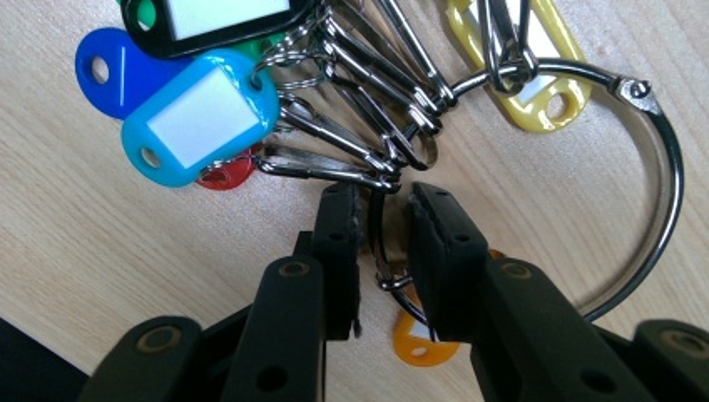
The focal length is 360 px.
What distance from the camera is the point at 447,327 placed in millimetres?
76

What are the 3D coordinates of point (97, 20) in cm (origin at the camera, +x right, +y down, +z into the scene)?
(-6.4, -4.5, 9.0)

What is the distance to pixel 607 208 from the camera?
107mm

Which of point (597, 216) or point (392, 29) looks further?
point (597, 216)

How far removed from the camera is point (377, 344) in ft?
0.41

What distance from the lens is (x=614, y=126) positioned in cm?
9.8

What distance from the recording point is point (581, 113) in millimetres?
96

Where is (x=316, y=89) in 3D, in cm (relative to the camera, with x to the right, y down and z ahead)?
(-1.0, -2.9, 9.5)

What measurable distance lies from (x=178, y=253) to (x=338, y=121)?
0.210 feet

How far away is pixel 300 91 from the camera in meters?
0.10

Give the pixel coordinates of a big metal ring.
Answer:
(668, 193)

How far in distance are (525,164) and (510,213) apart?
15 millimetres

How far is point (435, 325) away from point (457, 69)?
0.206 ft

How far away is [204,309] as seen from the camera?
0.390 ft

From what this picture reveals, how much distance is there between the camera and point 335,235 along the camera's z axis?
0.07 metres

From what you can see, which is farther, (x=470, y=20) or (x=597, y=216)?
(x=597, y=216)

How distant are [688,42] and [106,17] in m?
0.14
